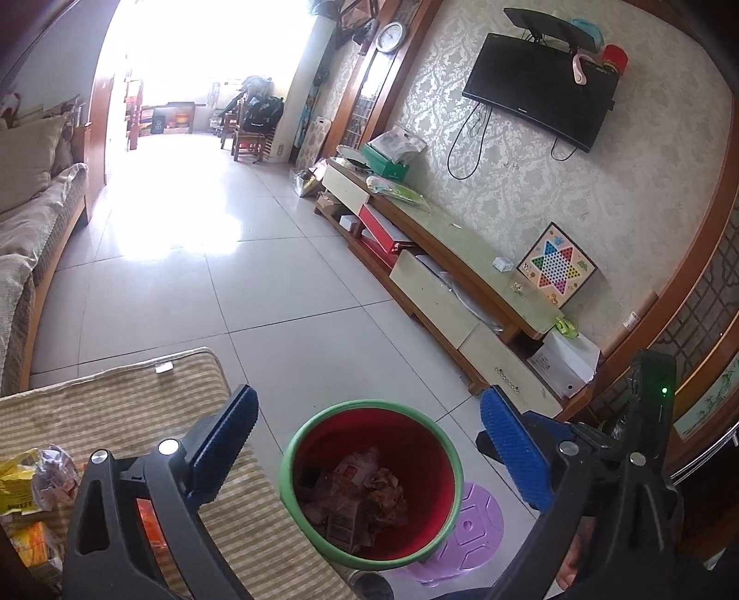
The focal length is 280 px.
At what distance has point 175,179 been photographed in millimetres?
1634

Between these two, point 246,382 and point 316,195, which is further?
point 316,195

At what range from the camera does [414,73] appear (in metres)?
1.39

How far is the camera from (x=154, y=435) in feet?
0.73

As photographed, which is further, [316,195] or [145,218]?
[316,195]

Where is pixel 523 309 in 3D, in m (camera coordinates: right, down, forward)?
(0.546, -0.004, 0.911)

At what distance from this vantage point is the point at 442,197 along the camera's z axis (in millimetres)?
1492

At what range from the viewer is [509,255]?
126.0 cm

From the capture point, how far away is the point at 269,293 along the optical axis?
43.81 inches

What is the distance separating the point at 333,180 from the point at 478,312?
3.832ft

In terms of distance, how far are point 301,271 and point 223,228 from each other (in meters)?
0.54

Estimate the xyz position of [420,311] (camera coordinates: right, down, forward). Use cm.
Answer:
(22.1, 0.1, 124.5)

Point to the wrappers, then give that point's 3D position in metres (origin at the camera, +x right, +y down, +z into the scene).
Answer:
(355,498), at (-0.022, 0.289, 0.369)

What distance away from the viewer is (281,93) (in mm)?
2070

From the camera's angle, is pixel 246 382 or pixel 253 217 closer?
pixel 246 382

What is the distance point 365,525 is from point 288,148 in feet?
9.99

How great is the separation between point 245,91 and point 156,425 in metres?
3.18

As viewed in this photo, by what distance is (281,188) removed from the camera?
2.03 meters
